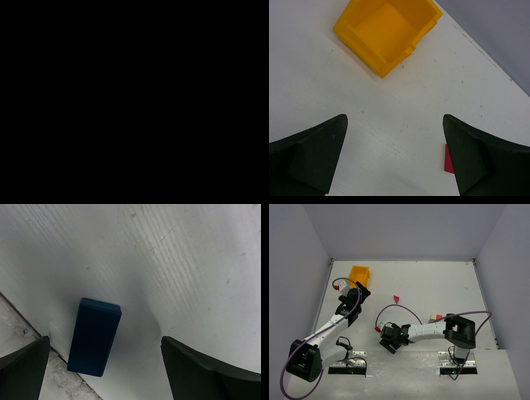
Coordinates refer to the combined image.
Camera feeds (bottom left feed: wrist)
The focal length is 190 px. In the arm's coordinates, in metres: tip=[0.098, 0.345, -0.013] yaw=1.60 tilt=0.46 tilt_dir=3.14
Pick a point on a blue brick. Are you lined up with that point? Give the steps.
Blue brick: at (94, 336)
Where the gripper would land: (107, 336)
Gap right in the picture ≈ -0.009 m
Gap up in the picture ≈ 0.007 m
Picture right, in the arm's axes = (cos(yaw), sin(yaw)) = (cos(1.60), sin(1.60)) = (-0.029, 1.000)
Picture up, in the arm's axes = (-sin(yaw), cos(yaw)) = (-1.000, -0.029)
Move = gap right × picture right + gap up × picture up = -0.009 × (-0.029, 1.000) + 0.007 × (-1.000, -0.029) = (-0.007, -0.009) m
New position = tip + move = (0.098, 0.345) + (-0.007, -0.009) = (0.091, 0.336) m
Distance to move = √((-0.007)² + (-0.009)²) = 0.011 m
Lined up (within 0.02 m)? 0.011 < 0.02, so yes
